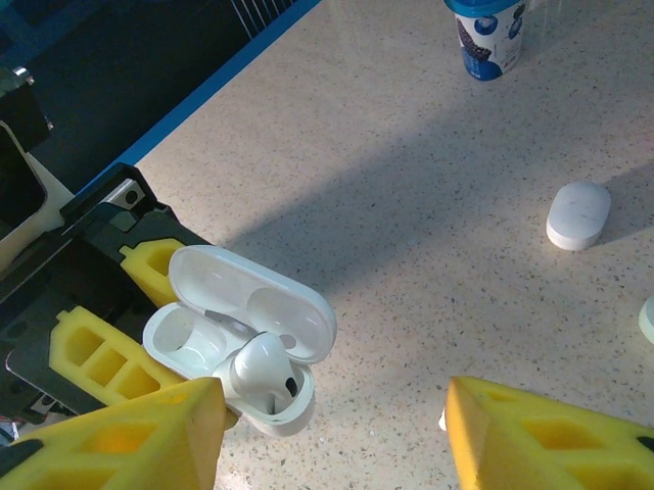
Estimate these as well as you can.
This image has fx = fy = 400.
Q: the move, not forward, that aims the claw at the charging case at pixel (235, 300)? Measure in inches.
A: 1.2 left and 0.1 up
Q: Give the distance from the end effector fingertips to the earbud. Measure in inches. Leave out the unit.
A: 1.1
Q: How far in the gripper's pointing direction does the charging case at pixel (235, 300) lie beyond the fingertips? Measure in inches. Leave out the unit.
A: 1.5
